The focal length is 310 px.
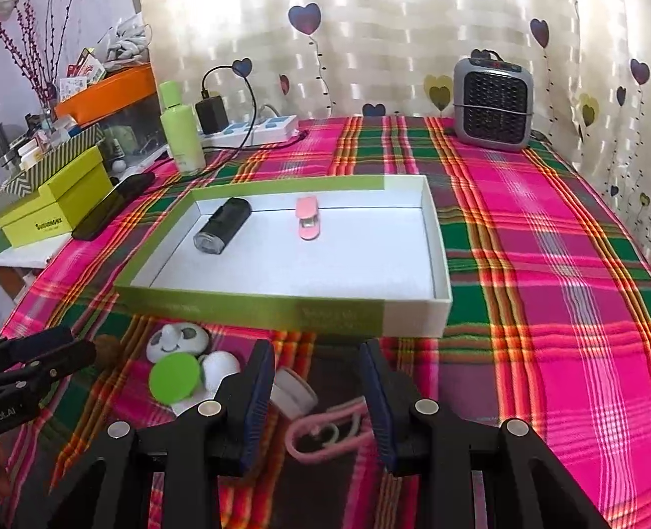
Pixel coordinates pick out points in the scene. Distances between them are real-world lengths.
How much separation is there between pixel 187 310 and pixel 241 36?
58.3 cm

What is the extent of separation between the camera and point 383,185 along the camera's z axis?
0.887 ft

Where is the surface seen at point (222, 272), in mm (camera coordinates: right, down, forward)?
(-86, 7, 249)

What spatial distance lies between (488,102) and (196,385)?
0.452 m

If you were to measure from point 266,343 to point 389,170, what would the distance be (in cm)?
28.6

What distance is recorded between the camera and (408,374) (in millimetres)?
163

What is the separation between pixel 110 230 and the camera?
344 millimetres

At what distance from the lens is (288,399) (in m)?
0.139

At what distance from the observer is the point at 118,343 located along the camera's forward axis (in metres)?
0.192

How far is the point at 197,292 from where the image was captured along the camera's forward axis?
0.604ft

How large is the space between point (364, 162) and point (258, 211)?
151 millimetres

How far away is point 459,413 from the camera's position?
5.53 inches

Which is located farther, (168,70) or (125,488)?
(168,70)

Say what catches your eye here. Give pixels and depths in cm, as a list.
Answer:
- pink clip (323, 430): 13.4 cm
- curtain (416, 24): 42.6 cm
- green lid (175, 378): 14.6 cm
- open box (355, 319): 17.6 cm

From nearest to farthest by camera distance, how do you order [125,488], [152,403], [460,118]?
[125,488], [152,403], [460,118]

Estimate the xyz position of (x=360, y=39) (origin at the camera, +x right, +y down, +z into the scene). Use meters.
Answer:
(0.068, -0.412, 0.455)

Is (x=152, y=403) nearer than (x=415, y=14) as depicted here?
Yes

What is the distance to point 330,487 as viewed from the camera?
122 mm
